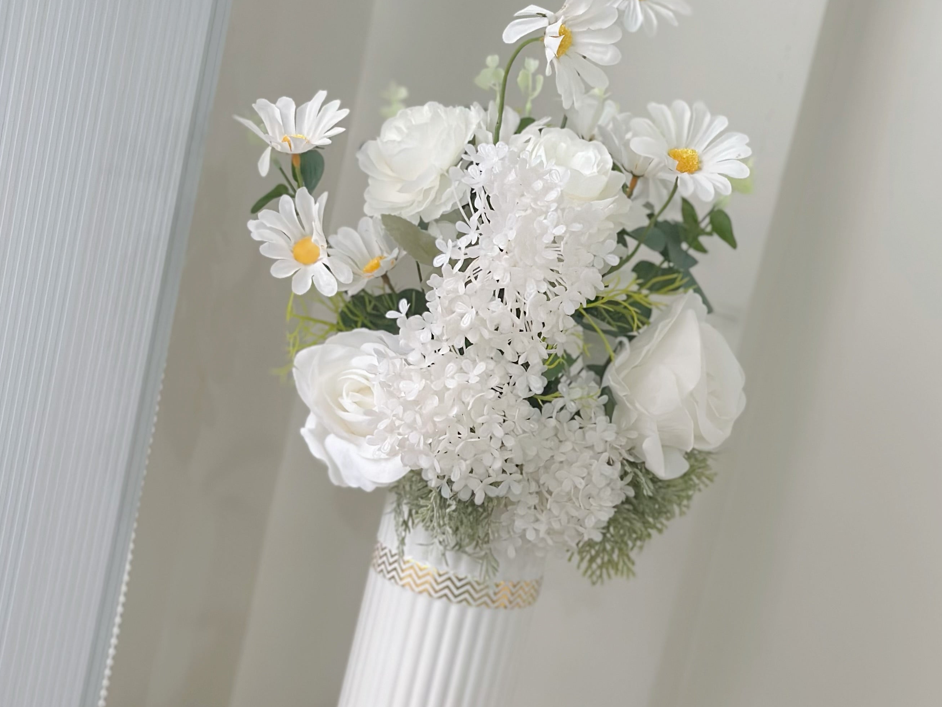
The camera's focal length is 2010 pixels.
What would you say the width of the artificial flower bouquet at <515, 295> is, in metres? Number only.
0.314
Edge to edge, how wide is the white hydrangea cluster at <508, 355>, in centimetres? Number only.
11.2
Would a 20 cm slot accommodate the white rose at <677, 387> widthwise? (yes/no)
Yes
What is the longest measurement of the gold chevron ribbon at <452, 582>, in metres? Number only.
0.101
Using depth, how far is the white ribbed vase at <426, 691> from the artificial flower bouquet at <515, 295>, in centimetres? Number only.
26.0
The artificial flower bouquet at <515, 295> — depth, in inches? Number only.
43.3
